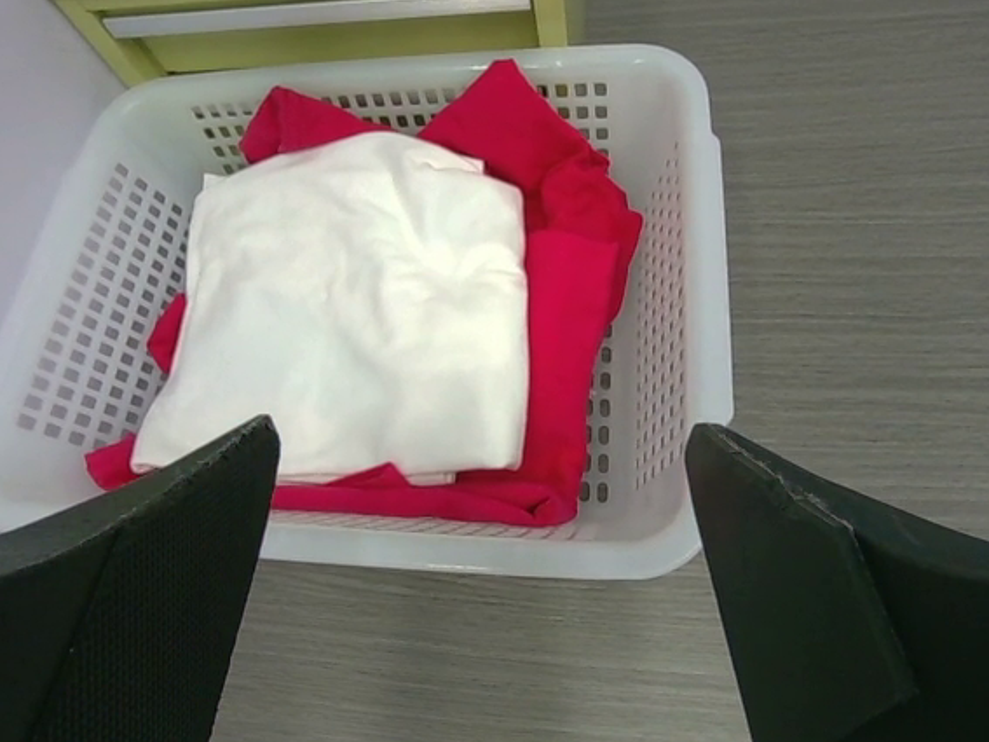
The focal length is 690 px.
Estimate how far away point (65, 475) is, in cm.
34.7
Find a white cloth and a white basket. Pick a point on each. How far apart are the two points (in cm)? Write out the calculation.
White cloth: pixel (356, 283), depth: about 36.2 cm
White basket: pixel (70, 379), depth: about 36.5 cm
Gap across the image: about 16.3 cm
Depth gap = 36.5 - 36.2 = 0.3 cm
Distance = sqrt(gap across the image^2 + depth gap^2) = sqrt(16.3^2 + 0.3^2) = 16.3 cm
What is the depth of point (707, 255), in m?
0.294
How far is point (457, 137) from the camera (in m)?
0.375
